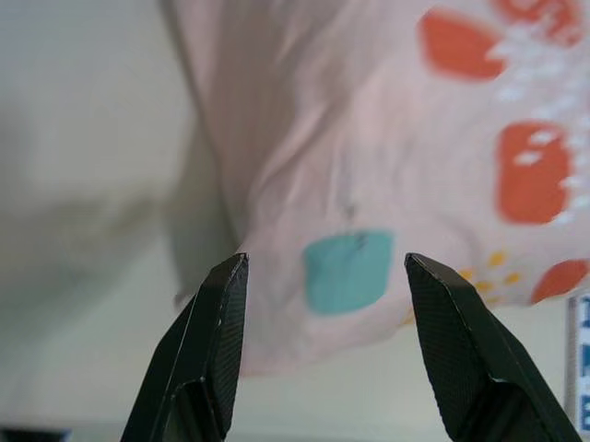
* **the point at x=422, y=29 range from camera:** 210 millimetres.
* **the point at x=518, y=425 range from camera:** 66 millimetres.
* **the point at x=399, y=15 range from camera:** 208 millimetres.
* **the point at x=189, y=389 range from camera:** 68 millimetres.
